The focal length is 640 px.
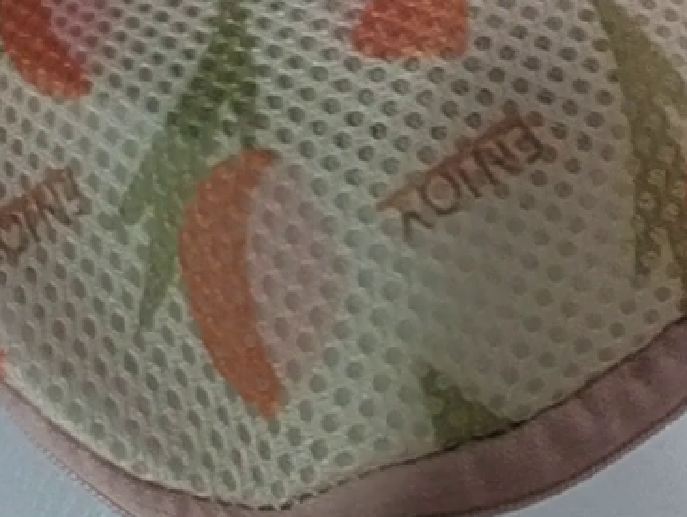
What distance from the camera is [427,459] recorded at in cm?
7.7

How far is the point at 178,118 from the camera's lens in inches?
3.30

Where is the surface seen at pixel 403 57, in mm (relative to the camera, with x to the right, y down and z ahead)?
(8, -27, 83)

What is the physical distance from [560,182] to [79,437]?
72 millimetres

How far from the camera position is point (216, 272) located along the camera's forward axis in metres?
0.08

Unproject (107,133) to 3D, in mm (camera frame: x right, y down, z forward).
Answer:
(-33, -17, 84)

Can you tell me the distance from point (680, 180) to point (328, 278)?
0.05 m

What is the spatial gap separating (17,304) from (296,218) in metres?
0.04

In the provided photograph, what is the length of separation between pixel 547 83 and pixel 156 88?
5.3cm

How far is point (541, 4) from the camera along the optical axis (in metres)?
0.08

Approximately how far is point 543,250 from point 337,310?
2.7cm

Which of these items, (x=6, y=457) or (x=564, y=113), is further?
(x=6, y=457)

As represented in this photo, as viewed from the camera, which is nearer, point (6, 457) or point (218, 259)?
point (218, 259)

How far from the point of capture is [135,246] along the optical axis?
8.2 centimetres

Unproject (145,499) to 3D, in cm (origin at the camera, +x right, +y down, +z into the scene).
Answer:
(-2.6, 3.2, 7.9)

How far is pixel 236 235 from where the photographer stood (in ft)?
0.27

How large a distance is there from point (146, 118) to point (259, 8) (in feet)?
0.07

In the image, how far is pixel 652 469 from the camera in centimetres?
14.7

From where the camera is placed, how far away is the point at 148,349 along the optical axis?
8.0cm

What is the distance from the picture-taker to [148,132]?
8.4cm
